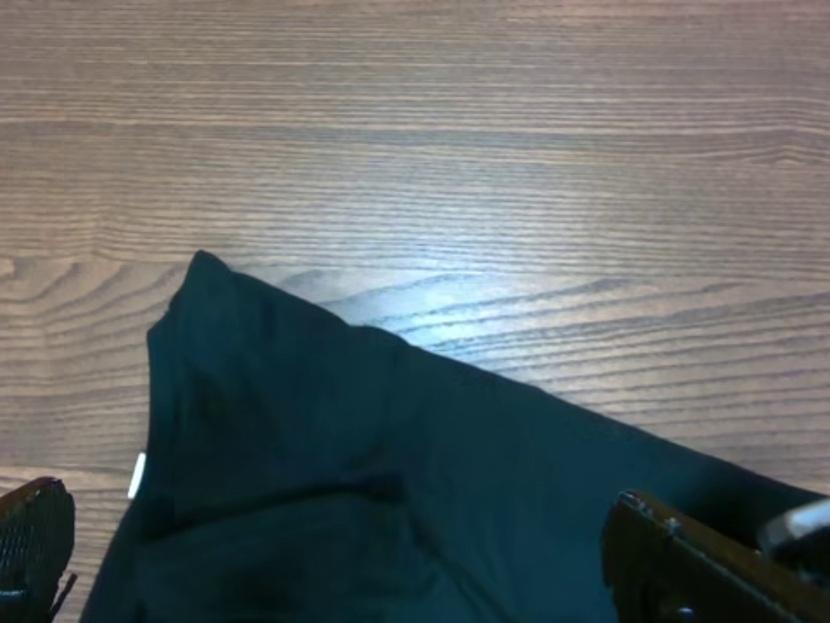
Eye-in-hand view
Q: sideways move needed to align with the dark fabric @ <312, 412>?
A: Something like 1.7cm left.
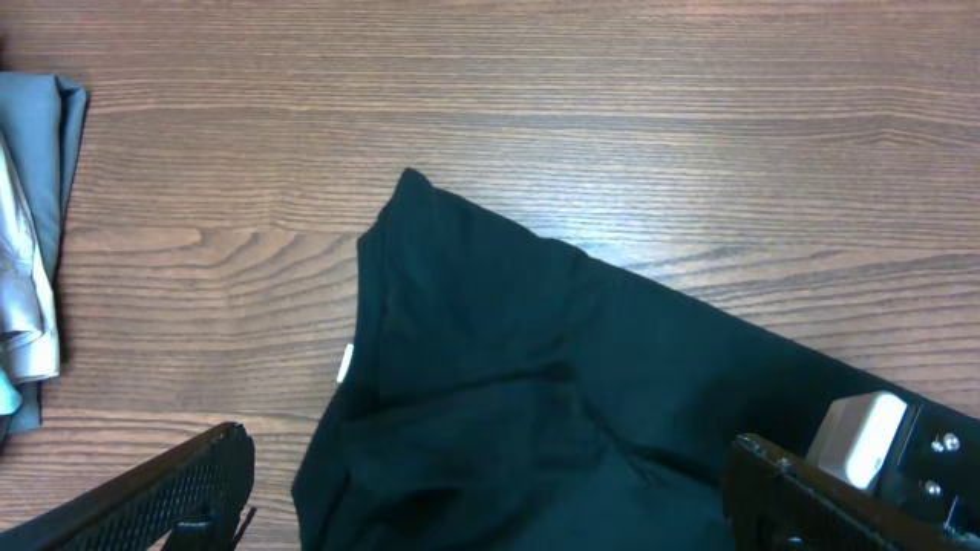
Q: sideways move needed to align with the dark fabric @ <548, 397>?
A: Something like 3.8cm right.
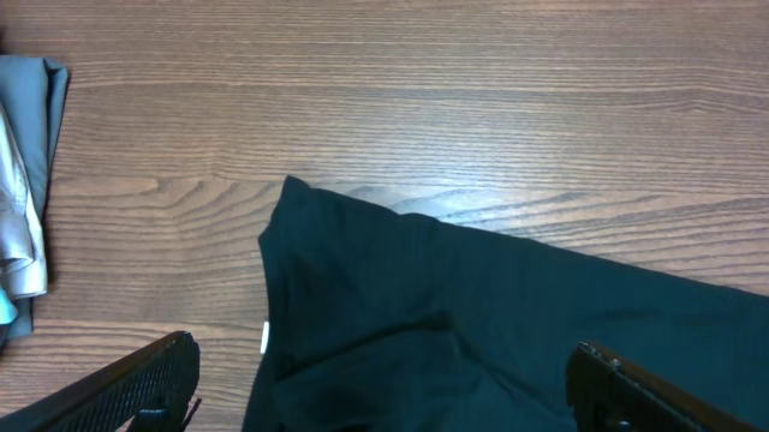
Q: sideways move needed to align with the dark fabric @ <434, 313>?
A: Something like 4.0cm right.
